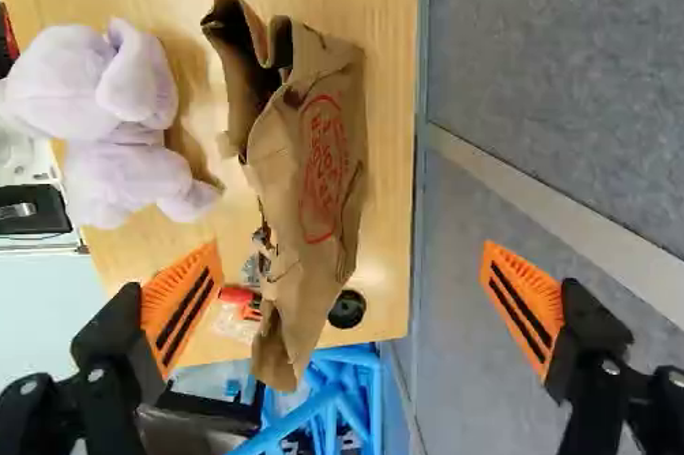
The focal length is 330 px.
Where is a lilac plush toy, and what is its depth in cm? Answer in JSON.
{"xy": [86, 89], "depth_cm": 33.5}
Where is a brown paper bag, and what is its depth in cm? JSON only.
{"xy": [292, 157], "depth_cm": 28.4}
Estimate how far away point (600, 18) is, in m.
0.227
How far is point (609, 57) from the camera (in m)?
0.223
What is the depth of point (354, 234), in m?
0.503
